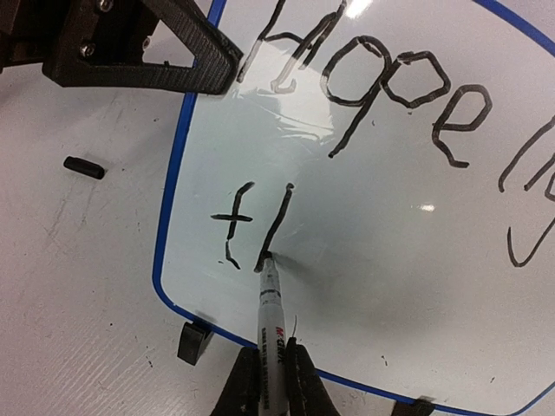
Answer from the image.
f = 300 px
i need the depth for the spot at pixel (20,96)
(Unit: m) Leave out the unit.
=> 0.274
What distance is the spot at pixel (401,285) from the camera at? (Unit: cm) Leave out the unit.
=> 13.0
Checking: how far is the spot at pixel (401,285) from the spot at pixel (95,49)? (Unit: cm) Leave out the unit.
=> 17.7
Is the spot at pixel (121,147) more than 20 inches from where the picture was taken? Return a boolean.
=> False
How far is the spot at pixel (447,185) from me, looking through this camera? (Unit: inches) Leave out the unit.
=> 4.2
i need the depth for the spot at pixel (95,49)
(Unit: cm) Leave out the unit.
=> 10.3
